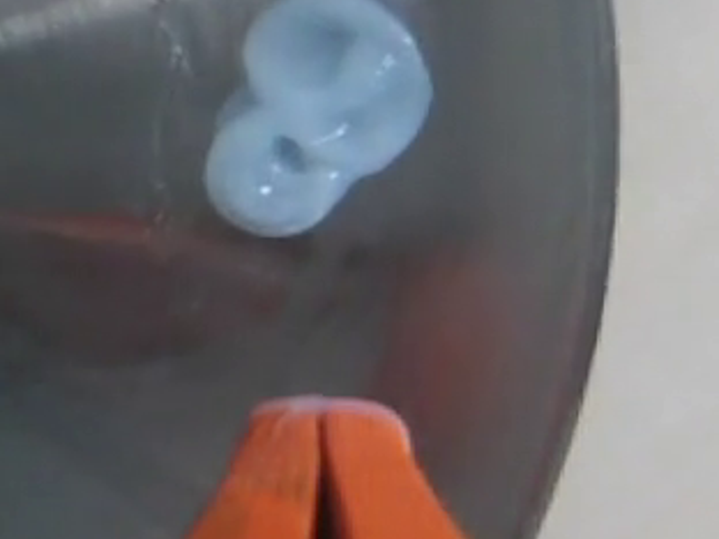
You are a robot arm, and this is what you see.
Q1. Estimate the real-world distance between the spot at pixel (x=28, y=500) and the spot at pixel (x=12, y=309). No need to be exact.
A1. roughly 3 cm

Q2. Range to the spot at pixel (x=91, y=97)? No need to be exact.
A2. roughly 15 cm

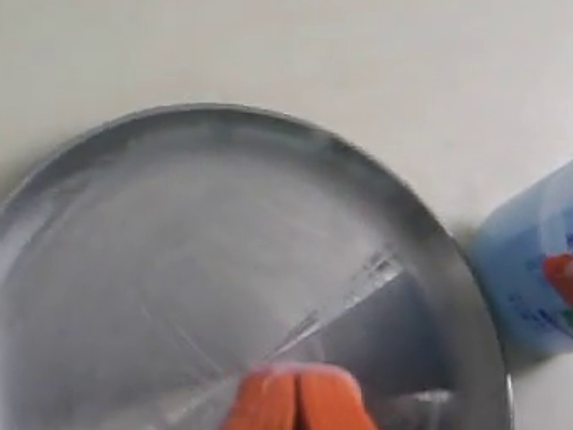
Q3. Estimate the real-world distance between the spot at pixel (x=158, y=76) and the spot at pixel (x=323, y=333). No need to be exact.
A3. roughly 15 cm

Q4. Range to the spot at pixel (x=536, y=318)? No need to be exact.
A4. roughly 39 cm

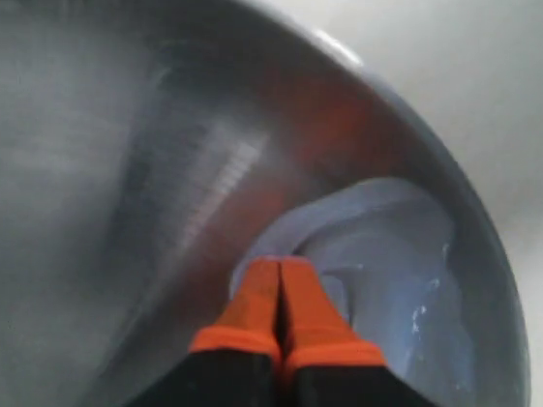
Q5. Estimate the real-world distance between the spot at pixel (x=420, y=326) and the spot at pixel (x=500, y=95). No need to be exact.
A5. roughly 7 cm

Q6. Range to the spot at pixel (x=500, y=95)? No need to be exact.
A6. roughly 12 cm

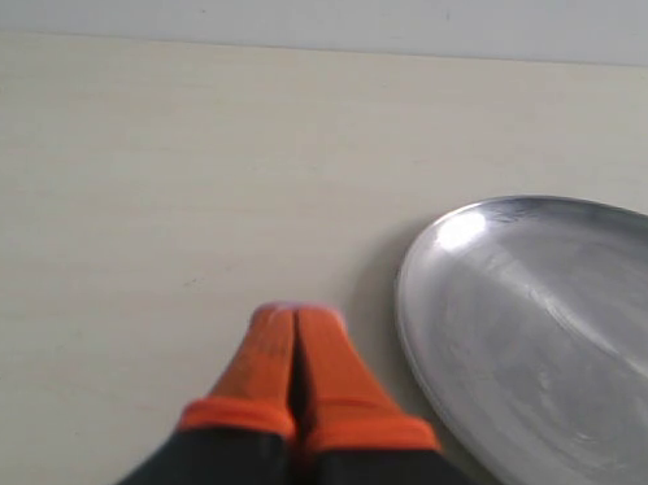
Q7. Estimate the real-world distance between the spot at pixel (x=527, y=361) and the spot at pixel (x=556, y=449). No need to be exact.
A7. roughly 5 cm

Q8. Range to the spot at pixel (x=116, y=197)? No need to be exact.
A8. roughly 43 cm

